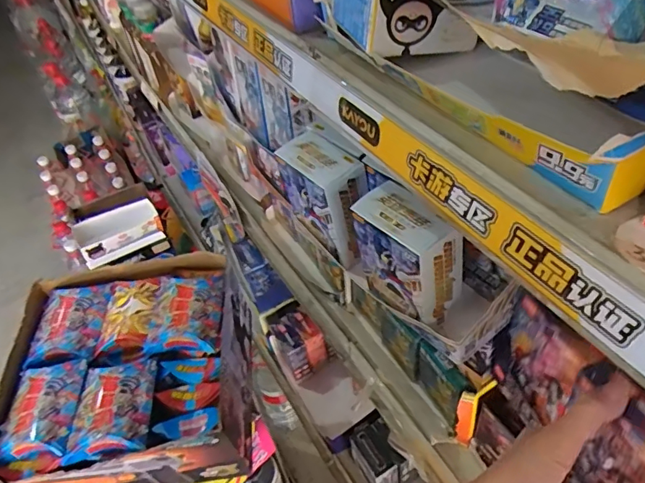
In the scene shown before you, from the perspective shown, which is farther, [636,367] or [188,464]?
[188,464]

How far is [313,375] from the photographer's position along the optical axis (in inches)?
35.42

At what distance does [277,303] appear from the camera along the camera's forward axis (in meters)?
0.876

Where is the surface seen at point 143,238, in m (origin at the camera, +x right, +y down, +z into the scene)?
(-0.393, -0.006, 1.105)

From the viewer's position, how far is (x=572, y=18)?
18.4 centimetres

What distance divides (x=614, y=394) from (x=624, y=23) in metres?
0.207

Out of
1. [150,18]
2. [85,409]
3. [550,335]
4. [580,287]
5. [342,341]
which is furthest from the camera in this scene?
[150,18]

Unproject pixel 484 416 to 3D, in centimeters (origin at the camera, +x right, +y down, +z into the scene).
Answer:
(15.2, 16.4, 45.2)

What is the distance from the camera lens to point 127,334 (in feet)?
1.826

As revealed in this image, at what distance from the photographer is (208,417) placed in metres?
0.495

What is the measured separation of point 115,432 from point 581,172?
17.87 inches

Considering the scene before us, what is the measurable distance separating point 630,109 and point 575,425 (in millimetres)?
184

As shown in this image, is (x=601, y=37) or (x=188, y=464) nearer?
(x=601, y=37)

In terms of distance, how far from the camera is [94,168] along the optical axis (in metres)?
1.742

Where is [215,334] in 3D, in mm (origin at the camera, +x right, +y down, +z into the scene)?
(-118, 103, 553)

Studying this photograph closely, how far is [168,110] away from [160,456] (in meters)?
0.803

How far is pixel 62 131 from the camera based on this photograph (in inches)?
96.83

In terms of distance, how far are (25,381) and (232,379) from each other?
0.209 m

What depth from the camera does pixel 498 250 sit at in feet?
0.775

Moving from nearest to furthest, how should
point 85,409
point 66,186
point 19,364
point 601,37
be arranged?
point 601,37, point 85,409, point 19,364, point 66,186

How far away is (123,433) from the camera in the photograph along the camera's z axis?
473mm

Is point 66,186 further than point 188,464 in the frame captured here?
Yes

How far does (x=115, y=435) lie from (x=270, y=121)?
0.339m
